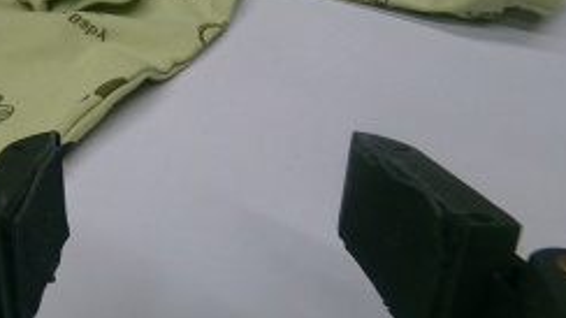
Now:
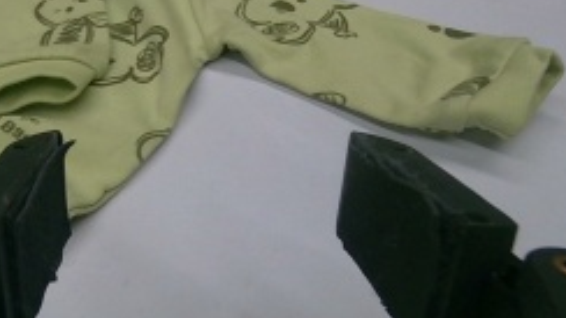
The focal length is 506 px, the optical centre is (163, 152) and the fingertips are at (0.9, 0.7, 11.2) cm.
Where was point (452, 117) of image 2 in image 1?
out of view
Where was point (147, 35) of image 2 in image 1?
out of view
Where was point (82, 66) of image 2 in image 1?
out of view
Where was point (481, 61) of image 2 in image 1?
out of view
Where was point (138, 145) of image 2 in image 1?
[199, 31]
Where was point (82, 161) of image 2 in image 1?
[148, 43]
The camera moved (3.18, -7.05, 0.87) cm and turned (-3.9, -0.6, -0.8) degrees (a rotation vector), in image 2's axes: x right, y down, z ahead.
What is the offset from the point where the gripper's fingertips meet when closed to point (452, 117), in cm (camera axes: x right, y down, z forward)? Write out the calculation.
Same point in image 1: out of view, so can't triangulate
Estimated depth ≈ 22.1 cm
Right of the camera = (x - centre x) * depth / focal length = (452 - 163) * 22.1 / 506 = 12.6 cm
Down from the camera = (y - centre y) * depth / focal length = (117 - 152) * 22.1 / 506 = -1.5 cm
Offset = (right, down, depth) - fingertips = (12.6, -1.5, 22.1) - (0.9, 0.7, 11.2) = (11.7, -2.2, 10.9) cm
If I closed now, would that point be between the fingertips? no
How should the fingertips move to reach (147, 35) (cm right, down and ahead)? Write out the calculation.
Same point in image 1: out of view, so can't triangulate
Estimated depth ≈ 28.8 cm
Right of the camera = (x - centre x) * depth / focal length = (147 - 163) * 28.8 / 506 = -0.9 cm
Down from the camera = (y - centre y) * depth / focal length = (35 - 152) * 28.8 / 506 = -6.7 cm
Offset = (right, down, depth) - fingertips = (-0.9, -6.7, 28.8) - (0.9, 0.7, 11.2) = (-1.8, -7.4, 17.6) cm
If I closed now, would that point be between the fingertips? no
